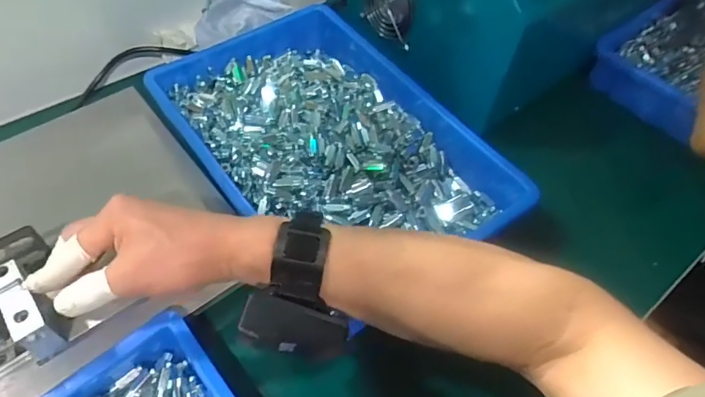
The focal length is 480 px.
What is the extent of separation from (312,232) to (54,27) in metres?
0.449

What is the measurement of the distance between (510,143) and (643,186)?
21.9 centimetres

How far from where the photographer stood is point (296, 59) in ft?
1.920

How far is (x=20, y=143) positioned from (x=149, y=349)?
0.888ft

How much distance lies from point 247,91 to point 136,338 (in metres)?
0.283

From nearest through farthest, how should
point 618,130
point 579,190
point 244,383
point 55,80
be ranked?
point 244,383
point 55,80
point 618,130
point 579,190

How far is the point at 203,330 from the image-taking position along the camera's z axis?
0.425 meters

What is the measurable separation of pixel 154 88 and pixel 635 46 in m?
0.598

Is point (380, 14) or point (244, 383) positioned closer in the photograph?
point (244, 383)

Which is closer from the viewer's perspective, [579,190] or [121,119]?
[121,119]

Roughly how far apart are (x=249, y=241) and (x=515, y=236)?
0.682 meters

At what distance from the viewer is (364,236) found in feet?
1.062

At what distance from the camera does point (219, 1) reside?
0.593m

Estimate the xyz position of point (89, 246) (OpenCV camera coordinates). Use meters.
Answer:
(-0.179, 0.033, 0.323)

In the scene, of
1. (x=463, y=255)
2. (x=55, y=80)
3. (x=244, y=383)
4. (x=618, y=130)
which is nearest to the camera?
(x=463, y=255)

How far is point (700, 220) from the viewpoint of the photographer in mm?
586

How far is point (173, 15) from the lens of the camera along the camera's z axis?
62.0cm

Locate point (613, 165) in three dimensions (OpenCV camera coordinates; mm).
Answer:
(358, -45, 673)

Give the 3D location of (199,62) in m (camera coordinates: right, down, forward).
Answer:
(-0.177, -0.157, 0.550)

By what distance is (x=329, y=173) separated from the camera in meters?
0.488

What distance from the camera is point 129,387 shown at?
14.72 inches

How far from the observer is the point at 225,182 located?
44.8 centimetres

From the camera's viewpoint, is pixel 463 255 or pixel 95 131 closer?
pixel 463 255
